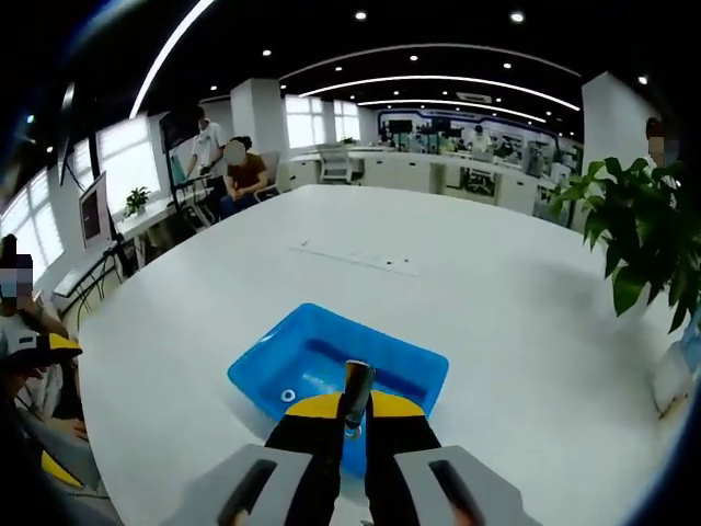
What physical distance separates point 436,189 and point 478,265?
8.308 ft

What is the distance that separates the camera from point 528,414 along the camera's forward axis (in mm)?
160

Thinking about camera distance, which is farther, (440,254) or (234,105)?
(234,105)

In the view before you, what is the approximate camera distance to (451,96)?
3.711 meters

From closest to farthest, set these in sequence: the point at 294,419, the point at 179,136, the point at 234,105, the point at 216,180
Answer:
the point at 294,419 < the point at 179,136 < the point at 216,180 < the point at 234,105

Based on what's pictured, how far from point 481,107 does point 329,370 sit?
6.172 m

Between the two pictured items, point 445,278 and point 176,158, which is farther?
point 176,158

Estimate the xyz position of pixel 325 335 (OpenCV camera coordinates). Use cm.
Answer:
(-3.1, 6.4, 25.5)

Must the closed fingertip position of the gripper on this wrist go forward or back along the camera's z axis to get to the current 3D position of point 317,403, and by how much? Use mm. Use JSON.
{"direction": "back", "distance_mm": 40}

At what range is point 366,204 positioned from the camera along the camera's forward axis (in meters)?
0.725

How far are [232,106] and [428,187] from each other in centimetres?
339.4

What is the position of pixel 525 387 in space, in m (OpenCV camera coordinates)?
(0.195, 0.123, 0.188)

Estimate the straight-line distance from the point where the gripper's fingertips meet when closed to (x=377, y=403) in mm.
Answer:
38

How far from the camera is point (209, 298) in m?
0.358

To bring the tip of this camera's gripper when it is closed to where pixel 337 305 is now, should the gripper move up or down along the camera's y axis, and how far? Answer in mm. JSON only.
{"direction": "up", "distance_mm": 24}

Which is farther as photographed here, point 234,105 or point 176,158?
point 234,105

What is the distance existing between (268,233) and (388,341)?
0.483 m

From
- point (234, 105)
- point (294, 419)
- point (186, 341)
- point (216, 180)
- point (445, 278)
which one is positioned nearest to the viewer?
point (294, 419)

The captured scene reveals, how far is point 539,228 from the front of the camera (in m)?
0.557

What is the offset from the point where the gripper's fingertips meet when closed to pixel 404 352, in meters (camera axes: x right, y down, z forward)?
(0.042, 0.005, 0.075)

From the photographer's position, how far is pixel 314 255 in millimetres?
457

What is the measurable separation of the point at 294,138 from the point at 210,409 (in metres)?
5.442

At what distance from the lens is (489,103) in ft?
10.782

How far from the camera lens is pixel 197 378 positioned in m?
0.223

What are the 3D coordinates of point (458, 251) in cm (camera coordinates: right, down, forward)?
(21.6, -5.6, 44.3)

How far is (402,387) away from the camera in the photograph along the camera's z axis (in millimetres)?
213

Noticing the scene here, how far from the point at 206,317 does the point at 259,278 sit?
12.2 centimetres
